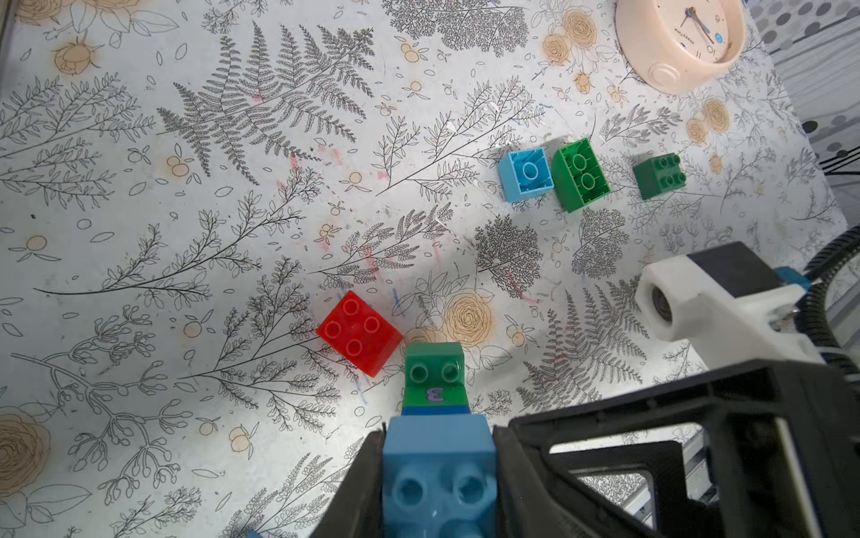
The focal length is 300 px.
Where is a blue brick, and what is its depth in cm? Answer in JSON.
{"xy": [524, 169], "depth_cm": 23.9}
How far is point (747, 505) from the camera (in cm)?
7.7
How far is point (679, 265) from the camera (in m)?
0.148
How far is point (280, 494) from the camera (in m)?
0.182
